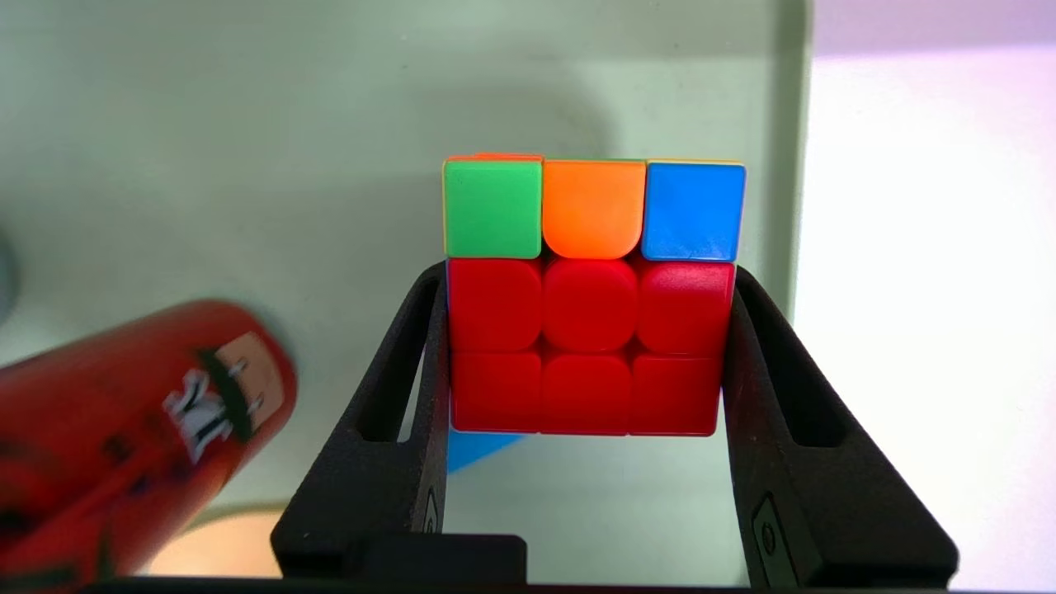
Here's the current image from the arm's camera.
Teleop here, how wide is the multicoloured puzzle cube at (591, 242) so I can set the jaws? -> 5.9 centimeters
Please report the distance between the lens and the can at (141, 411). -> 12.1 centimeters
